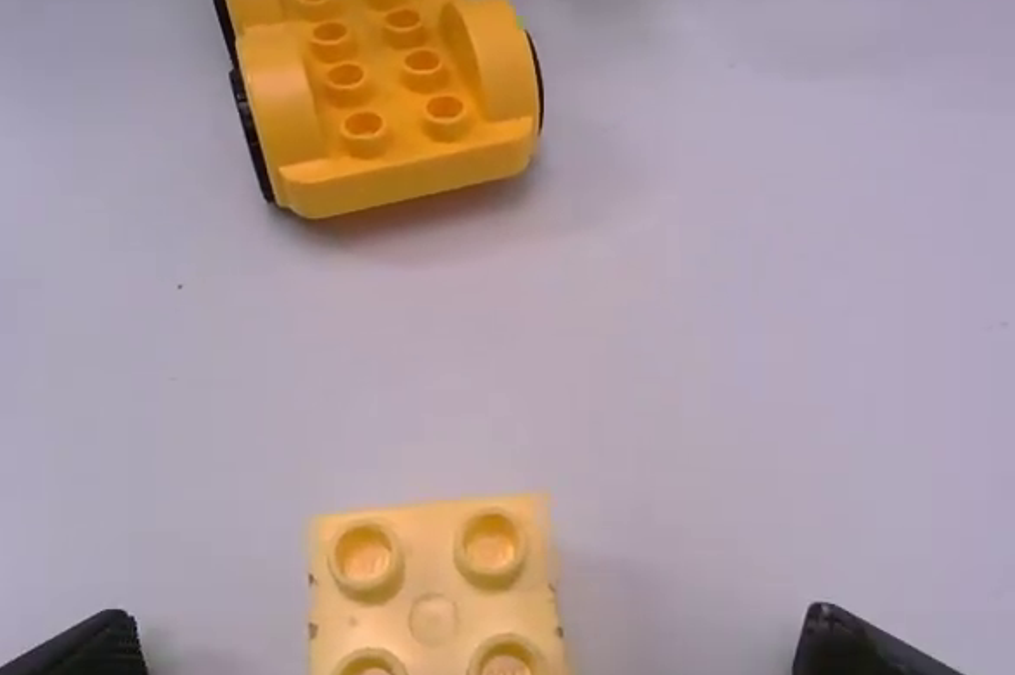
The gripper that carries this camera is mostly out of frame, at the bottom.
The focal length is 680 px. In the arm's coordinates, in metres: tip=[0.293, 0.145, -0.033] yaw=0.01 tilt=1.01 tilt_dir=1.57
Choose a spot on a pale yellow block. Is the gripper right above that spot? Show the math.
Pale yellow block: at (432, 667)
Where the gripper would land: (467, 646)
Offset right in the image ≈ -0.005 m
Offset up in the image ≈ -0.005 m
Image right, in the arm's axes = (cos(yaw), sin(yaw)) = (cos(0.01), sin(0.01)) = (1.000, 0.010)
Image up, in the arm's axes = (-sin(yaw), cos(yaw)) = (-0.010, 1.000)
Move = offset right * image right + offset up * image up = -0.005 * (1.000, 0.010) + (-0.005) * (-0.010, 1.000) = (-0.005, -0.005) m
Goal = tip + move = (0.293, 0.145) + (-0.005, -0.005) = (0.288, 0.140) m
Length of the move = sqrt((-0.005)^2 + (-0.005)^2) = 0.007 m
Lined up (within 0.02 m)? 0.007 < 0.02, so yes
